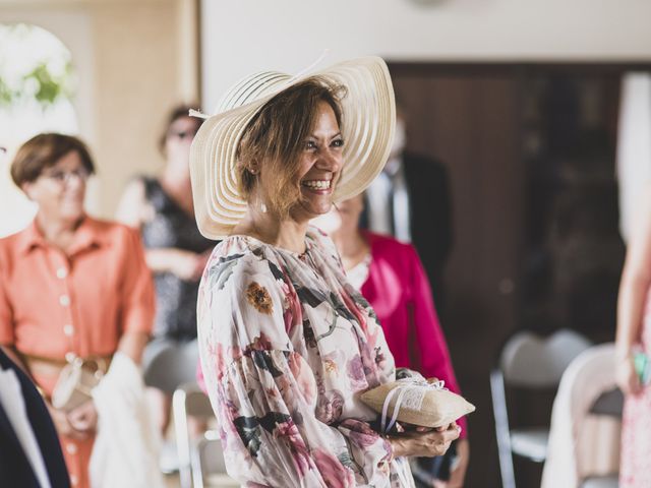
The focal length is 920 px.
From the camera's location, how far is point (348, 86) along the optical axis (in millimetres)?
2027

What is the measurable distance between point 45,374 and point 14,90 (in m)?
3.61

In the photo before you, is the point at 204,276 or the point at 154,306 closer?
the point at 204,276

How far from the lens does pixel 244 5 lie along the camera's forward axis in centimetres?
467

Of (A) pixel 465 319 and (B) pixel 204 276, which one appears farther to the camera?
(A) pixel 465 319

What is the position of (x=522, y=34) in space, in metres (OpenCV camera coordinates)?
(1.05, -1.12, 4.91)

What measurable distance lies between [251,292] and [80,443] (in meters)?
1.67

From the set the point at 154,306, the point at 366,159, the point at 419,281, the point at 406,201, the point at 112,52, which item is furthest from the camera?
the point at 112,52

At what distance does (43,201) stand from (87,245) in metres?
0.21

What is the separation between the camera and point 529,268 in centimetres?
495

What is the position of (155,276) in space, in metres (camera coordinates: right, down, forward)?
(-0.77, 0.14, 4.15)

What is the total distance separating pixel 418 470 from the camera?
257 centimetres

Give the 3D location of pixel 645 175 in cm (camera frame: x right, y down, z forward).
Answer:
(176, -38, 508)

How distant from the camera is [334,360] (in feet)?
5.51

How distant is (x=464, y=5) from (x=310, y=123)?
11.0ft

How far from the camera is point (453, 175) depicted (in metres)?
4.94

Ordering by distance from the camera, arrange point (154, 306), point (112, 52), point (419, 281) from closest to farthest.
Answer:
point (419, 281) → point (154, 306) → point (112, 52)

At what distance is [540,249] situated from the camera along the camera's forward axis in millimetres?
4957

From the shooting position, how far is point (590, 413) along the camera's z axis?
12.1 ft

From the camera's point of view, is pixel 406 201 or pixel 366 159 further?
pixel 406 201

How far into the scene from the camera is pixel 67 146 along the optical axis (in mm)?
2994

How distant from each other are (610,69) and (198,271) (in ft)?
8.30

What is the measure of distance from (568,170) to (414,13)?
1.19 metres
